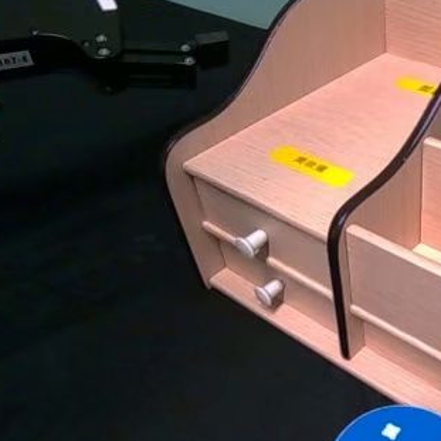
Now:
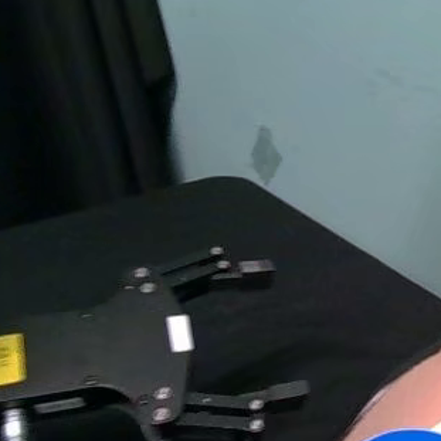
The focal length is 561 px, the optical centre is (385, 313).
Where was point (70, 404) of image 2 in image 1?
[21, 60]
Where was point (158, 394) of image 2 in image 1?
[97, 39]
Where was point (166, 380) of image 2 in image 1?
[103, 31]
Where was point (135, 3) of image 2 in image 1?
out of view
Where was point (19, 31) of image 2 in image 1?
out of view
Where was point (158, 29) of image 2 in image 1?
out of view
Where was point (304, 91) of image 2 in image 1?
out of view
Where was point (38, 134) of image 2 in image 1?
out of view
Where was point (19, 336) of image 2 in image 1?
out of view
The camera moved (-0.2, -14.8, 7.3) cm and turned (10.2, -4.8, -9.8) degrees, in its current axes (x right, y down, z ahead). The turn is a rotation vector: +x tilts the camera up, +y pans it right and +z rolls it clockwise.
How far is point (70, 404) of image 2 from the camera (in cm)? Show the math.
Match in image 1: (21, 60)
Lens distortion: too large to triangulate
Depth by eye: about 25.2 cm
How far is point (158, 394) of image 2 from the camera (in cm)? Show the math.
Match in image 1: (97, 39)
Lens distortion: small
With the camera's turn undone = (97, 39) rotated by (-10.2, 4.8, 9.8) degrees = (209, 125)
Disparity in y = 125 - 394 = -269 px
Pixels from centre = 125 - 313 = -188 px
Depth = (focal length * move down - pixels from centre * move ahead) / disparity = (561 * (-14.8) - (-188) * 7.3) / (-269) = (-8302.8 - (-1372.4)) / (-269) = -6930.4 / (-269) = 25.8 cm
